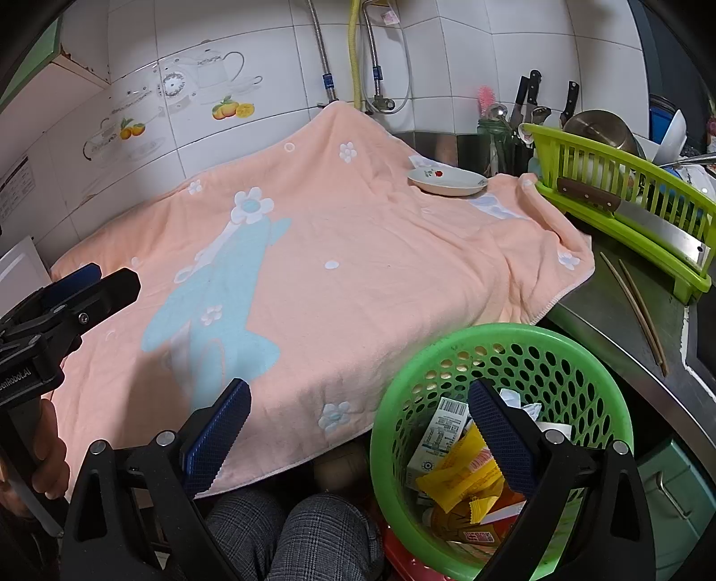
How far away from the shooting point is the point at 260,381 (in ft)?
0.756

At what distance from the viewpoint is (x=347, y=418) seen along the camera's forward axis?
0.270m

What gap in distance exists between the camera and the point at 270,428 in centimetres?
22.0

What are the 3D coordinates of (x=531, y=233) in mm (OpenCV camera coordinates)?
(270, -109, 353)

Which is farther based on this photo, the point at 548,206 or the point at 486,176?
the point at 486,176

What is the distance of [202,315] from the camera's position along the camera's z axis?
12.63 inches

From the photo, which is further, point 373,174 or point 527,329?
point 373,174

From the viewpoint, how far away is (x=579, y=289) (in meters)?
0.263

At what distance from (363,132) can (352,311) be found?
1.559 ft

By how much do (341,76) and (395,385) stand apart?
705 millimetres

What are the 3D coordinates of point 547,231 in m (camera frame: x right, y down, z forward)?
(0.306, -0.117, 0.354)

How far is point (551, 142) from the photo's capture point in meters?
0.319

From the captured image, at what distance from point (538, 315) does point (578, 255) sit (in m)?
0.134

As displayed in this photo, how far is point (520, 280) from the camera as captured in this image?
291 mm

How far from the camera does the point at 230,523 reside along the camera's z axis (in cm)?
22.6

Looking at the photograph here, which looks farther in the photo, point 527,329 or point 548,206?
point 548,206

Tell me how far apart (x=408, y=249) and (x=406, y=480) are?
284 mm
